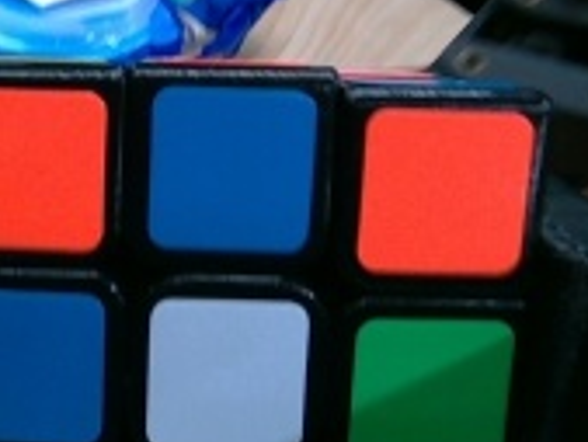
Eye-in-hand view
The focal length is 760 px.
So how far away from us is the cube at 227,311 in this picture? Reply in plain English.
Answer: 7.6 centimetres, roughly.
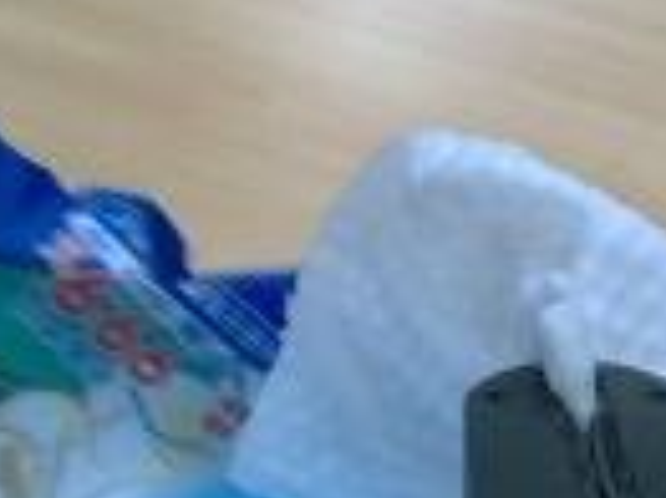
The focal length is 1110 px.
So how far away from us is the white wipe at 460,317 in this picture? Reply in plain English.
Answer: 12.1 centimetres, roughly.
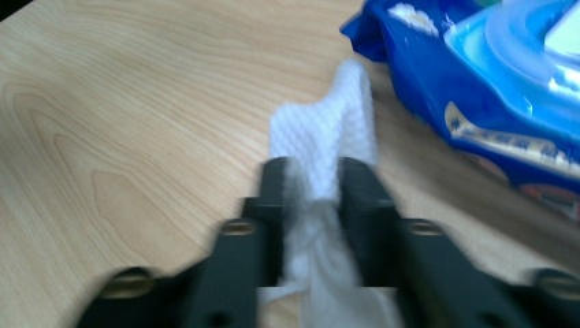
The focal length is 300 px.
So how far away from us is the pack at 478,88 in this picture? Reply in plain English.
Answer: 11.5 centimetres, roughly.
